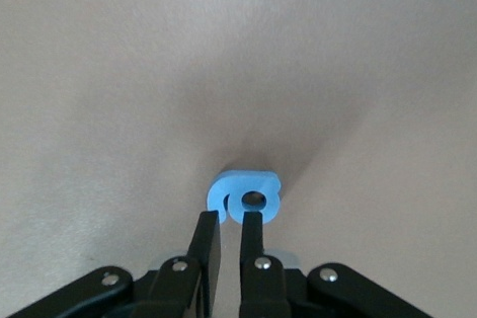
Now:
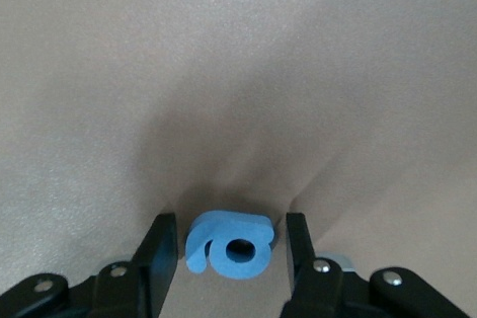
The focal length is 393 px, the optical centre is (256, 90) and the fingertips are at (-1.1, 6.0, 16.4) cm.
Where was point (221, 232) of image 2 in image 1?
[236, 187]
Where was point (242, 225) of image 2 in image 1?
[253, 180]
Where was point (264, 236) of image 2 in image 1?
[273, 187]
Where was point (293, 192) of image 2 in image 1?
[294, 149]
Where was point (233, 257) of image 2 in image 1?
[248, 207]
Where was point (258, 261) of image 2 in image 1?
[269, 209]
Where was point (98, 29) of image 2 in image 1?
[117, 28]
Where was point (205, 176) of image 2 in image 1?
[220, 145]
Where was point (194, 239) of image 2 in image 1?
[214, 195]
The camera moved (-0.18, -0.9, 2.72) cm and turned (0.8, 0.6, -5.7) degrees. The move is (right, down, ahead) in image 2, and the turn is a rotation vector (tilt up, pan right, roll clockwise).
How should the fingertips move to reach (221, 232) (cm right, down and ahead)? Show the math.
Match in image 1: (236, 187)
Lens distortion: small
Corrected for the turn = (236, 187) rotated by (-0.8, -0.6, 5.7) degrees = (222, 190)
Shift in y = 190 − 232 = -42 px
Pixels from centre = 190 − 90 = 100 px
Depth = (focal length × move down − pixels from centre × move ahead) / shift = (393 × (-0.9) − 100 × 2.72) / (-42) = (-353.7 − 272) / (-42) = -625.7 / (-42) = 14.9 cm
Right of the camera = (x − centre x) × depth / focal length = (221 − 256) × 14.9 / 393 = -1.3 cm
Down from the camera = (y − centre y) × depth / focal length = (232 − 90) × 14.9 / 393 = 5.4 cm
From the fingertips = (right, down, depth) − fingertips = (-1.3, 5.4, 14.9) − (-1.1, 6.0, 16.4) = (-0.2, -0.6, -1.5) cm
Between the fingers? yes
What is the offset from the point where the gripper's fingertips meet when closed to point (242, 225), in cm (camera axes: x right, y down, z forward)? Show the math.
Match in image 1: (253, 180)
Lens distortion: small
Corrected for the turn = (253, 180) rotated by (-0.8, -0.6, 5.7) degrees = (240, 185)
Shift in y = 185 − 225 = -40 px
Pixels from centre = 185 − 90 = 95 px
Depth = (focal length × move down − pixels from centre × move ahead) / shift = (393 × (-0.9) − 95 × 2.72) / (-40) = (-353.7 − 258.4) / (-40) = -612.1 / (-40) = 15.3 cm
Right of the camera = (x − centre x) × depth / focal length = (242 − 256) × 15.3 / 393 = -0.5 cm
Down from the camera = (y − centre y) × depth / focal length = (225 − 90) × 15.3 / 393 = 5.3 cm
From the fingertips = (right, down, depth) − fingertips = (-0.5, 5.3, 15.3) − (-1.1, 6.0, 16.4) = (0.6, -0.7, -1.1) cm
Between the fingers? yes
